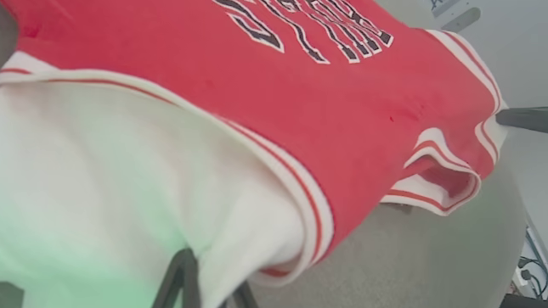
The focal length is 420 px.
Find the distance between the point at (335,303) and the camera. Spell it out.
Answer: twenty-three centimetres
Next, the distance between the point at (335,303) and the point at (198,47). Spell it out.
Answer: fifteen centimetres
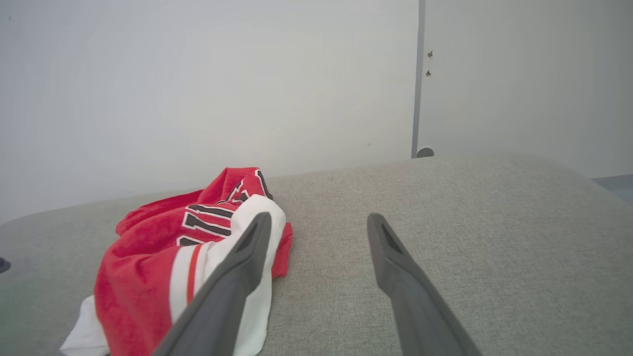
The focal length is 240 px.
Find the distance between the point at (395,194) and the camera. Spell it out.
Answer: thirty centimetres
Next, the distance between the point at (285,331) and the point at (414,97). Spell it out.
Answer: fifty-one centimetres
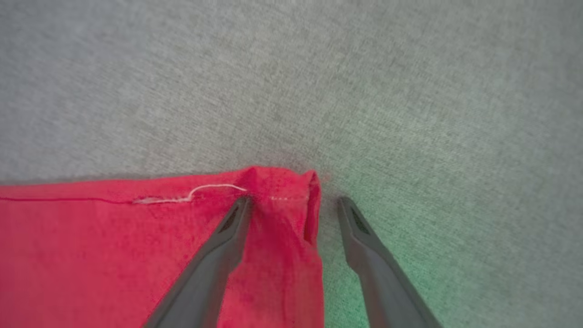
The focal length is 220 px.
Find the distance between the point at (491,265) and the camera. Spell it out.
Answer: nine centimetres
Next, the distance between the point at (327,37) and the point at (150,128). Spell it out.
Answer: nine centimetres
